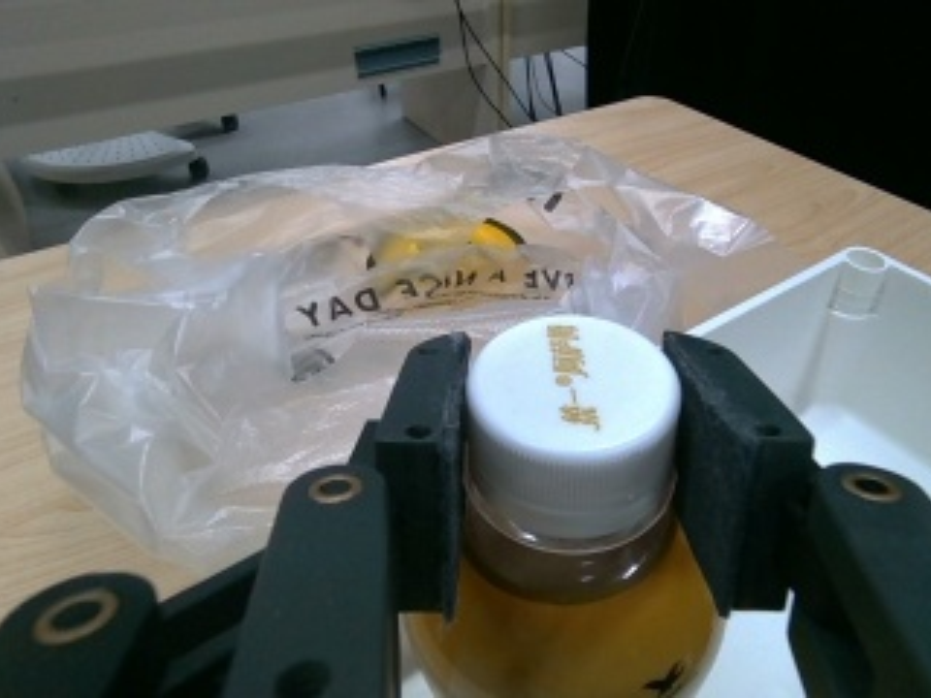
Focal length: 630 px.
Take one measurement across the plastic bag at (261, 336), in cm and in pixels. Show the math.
Physical span ≈ 27.9 cm
Edge pixels: (50, 447), (607, 157)
Span in pixels = √((607 − 50)² + (447 − 157)²) = 628 px
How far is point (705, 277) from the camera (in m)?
0.307
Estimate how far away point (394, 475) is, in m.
0.069
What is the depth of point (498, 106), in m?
1.682
